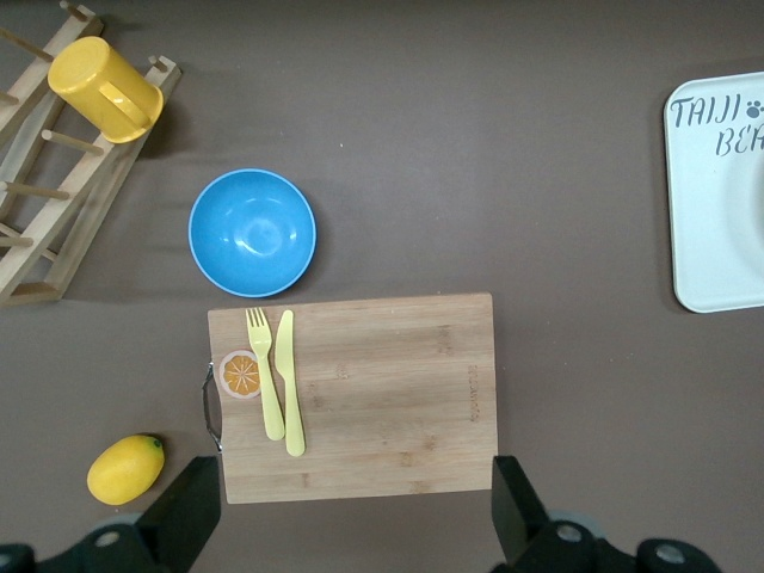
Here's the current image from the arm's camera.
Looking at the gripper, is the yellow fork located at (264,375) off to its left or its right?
Left.
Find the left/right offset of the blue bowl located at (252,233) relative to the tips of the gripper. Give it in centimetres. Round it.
14 cm left.
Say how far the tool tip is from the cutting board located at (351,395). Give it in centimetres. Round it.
38 cm.
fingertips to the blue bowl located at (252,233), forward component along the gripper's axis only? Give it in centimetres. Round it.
37 cm.
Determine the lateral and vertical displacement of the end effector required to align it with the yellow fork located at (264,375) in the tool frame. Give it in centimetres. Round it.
13 cm left, 7 cm down.
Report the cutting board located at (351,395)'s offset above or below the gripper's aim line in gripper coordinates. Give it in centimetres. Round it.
9 cm down.
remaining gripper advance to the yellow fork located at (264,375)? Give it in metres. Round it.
0.37 m.
